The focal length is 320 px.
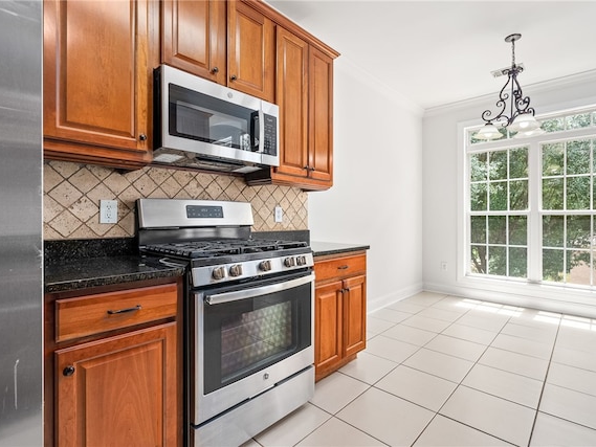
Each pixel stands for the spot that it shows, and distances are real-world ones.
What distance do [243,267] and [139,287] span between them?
0.45 m

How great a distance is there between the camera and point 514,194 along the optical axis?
13.6ft

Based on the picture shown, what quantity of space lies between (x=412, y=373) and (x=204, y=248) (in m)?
1.78

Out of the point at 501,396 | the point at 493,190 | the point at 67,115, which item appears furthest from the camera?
the point at 493,190

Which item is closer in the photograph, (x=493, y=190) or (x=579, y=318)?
(x=579, y=318)

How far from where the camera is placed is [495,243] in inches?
170

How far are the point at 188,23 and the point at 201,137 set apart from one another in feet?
1.98

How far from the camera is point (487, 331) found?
3144mm

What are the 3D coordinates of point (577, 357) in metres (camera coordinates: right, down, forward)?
(2.29, 1.10, 2.53)

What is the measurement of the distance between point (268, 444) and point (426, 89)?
417 centimetres

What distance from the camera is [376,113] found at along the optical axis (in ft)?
12.6

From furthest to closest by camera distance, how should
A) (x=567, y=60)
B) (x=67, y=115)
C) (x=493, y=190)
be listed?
(x=493, y=190), (x=567, y=60), (x=67, y=115)

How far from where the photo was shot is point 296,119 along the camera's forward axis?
7.65 feet

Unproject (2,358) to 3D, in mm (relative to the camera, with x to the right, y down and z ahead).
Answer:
(-551, 252, 602)

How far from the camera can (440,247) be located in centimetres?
471

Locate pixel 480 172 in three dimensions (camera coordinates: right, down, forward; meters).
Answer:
(2.60, -0.73, 4.44)

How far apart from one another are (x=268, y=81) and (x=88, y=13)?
1031 mm

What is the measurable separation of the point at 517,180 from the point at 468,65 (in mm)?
1736

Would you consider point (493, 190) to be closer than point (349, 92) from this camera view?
No

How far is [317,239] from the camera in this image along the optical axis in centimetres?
303

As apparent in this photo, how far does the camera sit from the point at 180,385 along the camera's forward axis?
1.41 meters

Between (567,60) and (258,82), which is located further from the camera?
(567,60)

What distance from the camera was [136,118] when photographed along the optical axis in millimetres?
1537
